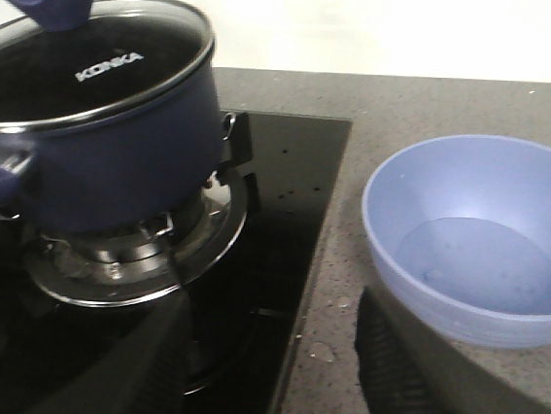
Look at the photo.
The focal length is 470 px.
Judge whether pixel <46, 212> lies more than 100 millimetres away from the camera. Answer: yes
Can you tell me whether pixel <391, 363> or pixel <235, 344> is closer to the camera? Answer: pixel <391, 363>
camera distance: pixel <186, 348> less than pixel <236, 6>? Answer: yes
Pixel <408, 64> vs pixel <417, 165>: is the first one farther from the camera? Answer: yes
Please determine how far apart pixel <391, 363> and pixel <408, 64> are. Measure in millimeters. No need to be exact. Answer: approximately 499 millimetres
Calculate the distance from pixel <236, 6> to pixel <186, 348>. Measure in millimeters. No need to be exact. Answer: approximately 500 millimetres
